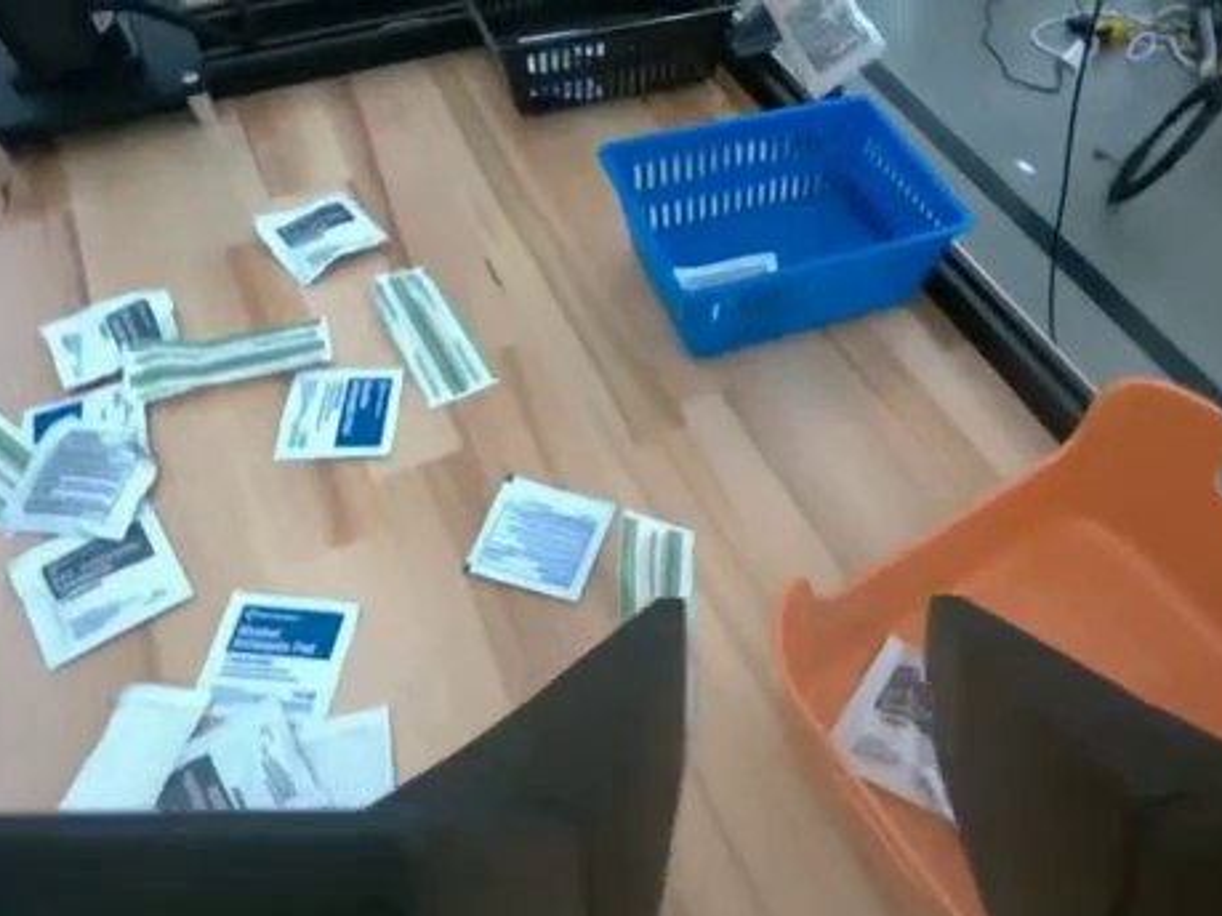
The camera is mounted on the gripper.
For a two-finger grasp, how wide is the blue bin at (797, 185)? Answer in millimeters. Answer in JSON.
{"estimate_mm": 154}
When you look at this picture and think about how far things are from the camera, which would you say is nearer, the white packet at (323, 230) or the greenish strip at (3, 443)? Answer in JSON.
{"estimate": "greenish strip"}
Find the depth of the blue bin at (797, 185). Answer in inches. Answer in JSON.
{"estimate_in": 18.9}
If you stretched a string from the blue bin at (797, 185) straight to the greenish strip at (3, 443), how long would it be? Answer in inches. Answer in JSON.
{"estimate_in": 15.6}
